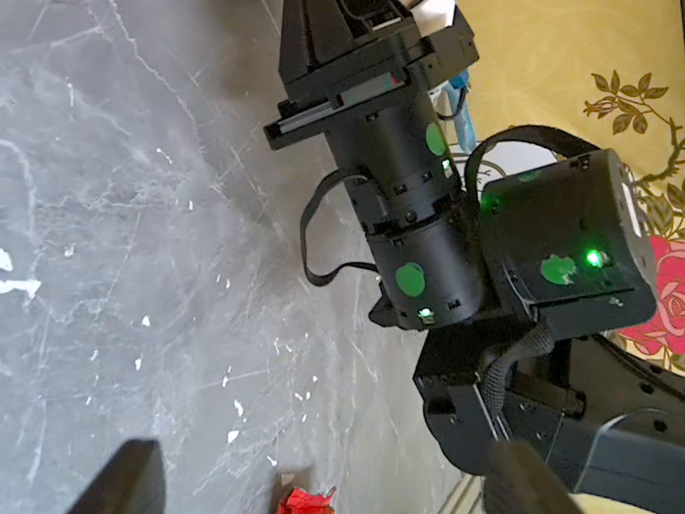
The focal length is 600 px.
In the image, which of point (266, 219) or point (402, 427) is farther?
point (402, 427)

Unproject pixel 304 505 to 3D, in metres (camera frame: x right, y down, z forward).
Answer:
(-0.025, 0.139, 0.406)

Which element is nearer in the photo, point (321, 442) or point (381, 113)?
point (381, 113)

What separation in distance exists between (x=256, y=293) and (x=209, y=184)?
0.077 m

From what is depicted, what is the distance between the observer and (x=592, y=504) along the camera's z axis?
802mm

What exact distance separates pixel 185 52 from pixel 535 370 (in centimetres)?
23.7

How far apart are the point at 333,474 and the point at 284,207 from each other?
193mm

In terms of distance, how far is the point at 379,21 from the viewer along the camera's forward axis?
0.288m

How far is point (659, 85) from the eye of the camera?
28.32 inches

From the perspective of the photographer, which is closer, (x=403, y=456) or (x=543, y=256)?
(x=543, y=256)

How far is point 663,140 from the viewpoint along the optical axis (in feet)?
2.377

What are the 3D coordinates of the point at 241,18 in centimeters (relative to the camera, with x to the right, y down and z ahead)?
(-6.3, -14.0, 35.5)

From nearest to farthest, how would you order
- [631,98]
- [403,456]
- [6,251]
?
[6,251]
[403,456]
[631,98]

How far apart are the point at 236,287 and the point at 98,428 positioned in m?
0.111

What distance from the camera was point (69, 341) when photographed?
0.839ft

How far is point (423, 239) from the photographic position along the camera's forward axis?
0.290 m

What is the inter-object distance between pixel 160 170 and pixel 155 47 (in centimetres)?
6.0

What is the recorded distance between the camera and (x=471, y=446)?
31.4 cm

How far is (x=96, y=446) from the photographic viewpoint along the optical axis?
0.892 feet

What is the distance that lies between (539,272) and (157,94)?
0.653 feet

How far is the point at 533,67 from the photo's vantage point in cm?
77.5

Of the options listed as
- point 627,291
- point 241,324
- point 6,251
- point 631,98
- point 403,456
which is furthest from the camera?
point 631,98

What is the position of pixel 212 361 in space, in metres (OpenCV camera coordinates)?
(-0.072, 0.051, 0.343)
